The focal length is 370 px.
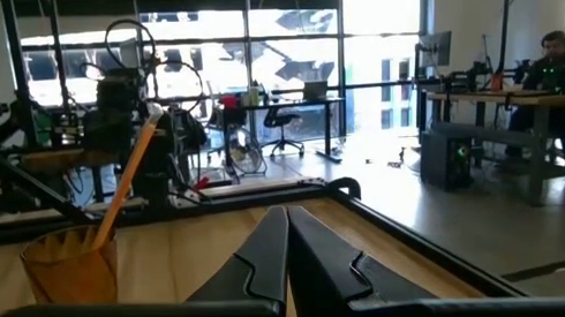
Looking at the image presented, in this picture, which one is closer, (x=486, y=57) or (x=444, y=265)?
(x=444, y=265)

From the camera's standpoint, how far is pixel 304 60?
468.2 cm

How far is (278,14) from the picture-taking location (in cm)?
450.0

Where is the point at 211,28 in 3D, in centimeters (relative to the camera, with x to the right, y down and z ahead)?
(-82.5, -150.4, 430.6)

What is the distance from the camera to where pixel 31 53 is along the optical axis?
340.0 cm

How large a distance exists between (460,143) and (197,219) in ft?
10.203

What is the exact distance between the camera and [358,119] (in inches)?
195.72

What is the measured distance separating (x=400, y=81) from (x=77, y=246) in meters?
4.880

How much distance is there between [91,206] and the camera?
0.729m

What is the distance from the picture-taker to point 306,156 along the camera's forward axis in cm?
467.2

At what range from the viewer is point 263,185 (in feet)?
2.873

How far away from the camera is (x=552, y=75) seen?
290.7 centimetres

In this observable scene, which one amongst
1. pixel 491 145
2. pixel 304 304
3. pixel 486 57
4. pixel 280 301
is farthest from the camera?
pixel 486 57

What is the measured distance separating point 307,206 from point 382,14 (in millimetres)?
4668

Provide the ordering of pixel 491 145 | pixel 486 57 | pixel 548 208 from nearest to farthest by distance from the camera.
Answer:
pixel 548 208 < pixel 491 145 < pixel 486 57

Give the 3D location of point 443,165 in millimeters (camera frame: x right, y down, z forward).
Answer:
(1389, 61, 3345)

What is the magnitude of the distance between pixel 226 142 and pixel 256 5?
175.4 cm

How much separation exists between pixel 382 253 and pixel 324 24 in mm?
4493

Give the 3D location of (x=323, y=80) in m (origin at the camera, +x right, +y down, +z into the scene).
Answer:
(0.467, -0.912, 4.428)

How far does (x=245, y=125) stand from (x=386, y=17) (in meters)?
2.363

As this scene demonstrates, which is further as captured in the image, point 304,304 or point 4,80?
point 4,80

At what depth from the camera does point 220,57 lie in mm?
4388

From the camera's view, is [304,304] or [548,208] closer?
[304,304]
